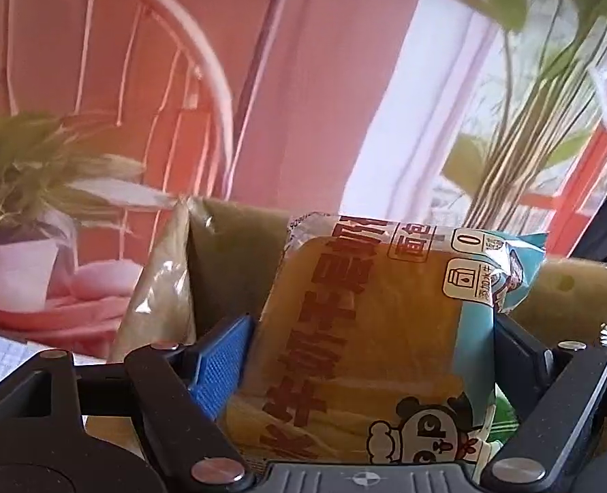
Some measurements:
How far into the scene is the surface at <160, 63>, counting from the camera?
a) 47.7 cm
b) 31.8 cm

b

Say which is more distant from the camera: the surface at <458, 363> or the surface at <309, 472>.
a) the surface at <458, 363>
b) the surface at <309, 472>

a

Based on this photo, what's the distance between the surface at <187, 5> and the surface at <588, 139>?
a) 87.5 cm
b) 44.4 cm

b

